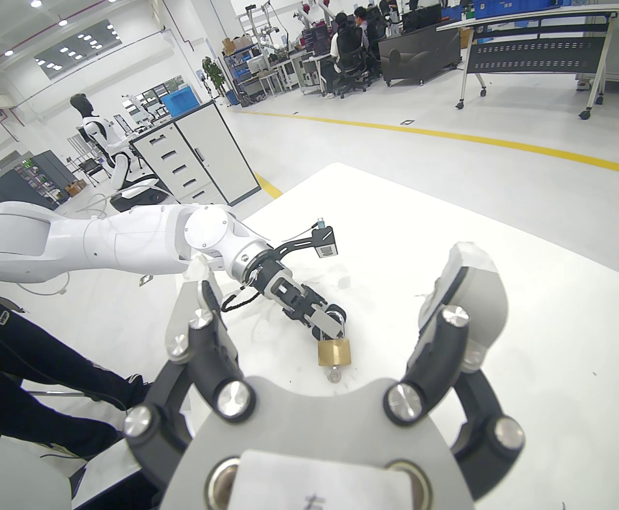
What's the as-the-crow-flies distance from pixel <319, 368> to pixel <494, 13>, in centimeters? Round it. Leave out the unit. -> 271
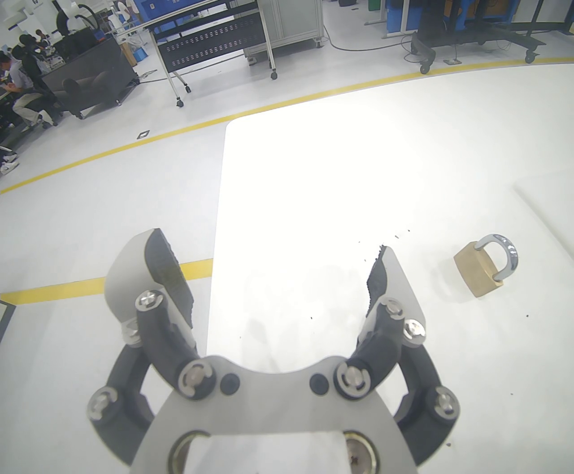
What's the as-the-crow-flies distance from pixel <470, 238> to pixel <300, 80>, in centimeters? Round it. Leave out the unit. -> 238
